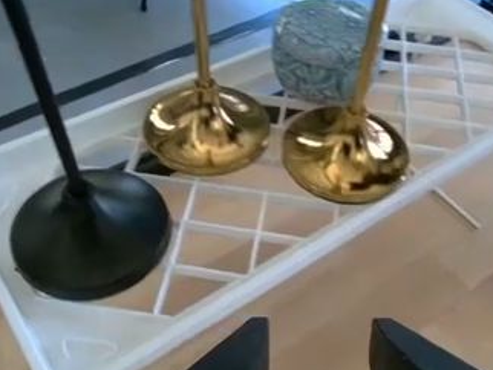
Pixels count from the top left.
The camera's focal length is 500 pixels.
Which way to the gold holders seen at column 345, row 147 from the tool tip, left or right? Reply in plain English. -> Compared with the jaws, the gold holders seen at column 345, row 147 are off to the right.
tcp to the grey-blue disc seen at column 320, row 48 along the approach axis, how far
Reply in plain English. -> Depth-wise, along the approach, the grey-blue disc seen at column 320, row 48 lies in front of the fingers by 17.7 cm.
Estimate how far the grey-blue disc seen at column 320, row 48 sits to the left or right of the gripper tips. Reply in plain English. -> The left/right gap between the gripper fingers and the grey-blue disc seen at column 320, row 48 measures 1.4 cm to the right.
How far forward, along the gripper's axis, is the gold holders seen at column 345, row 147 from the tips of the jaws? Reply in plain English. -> The forward offset of the gold holders seen at column 345, row 147 from the gripper's fingertips along the approach axis is 15.0 cm.
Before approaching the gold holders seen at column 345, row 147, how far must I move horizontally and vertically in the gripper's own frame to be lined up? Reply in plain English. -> To line the gripper up with the gold holders seen at column 345, row 147 in its own frame, it should move 2.5 cm to the right and 2.1 cm up.
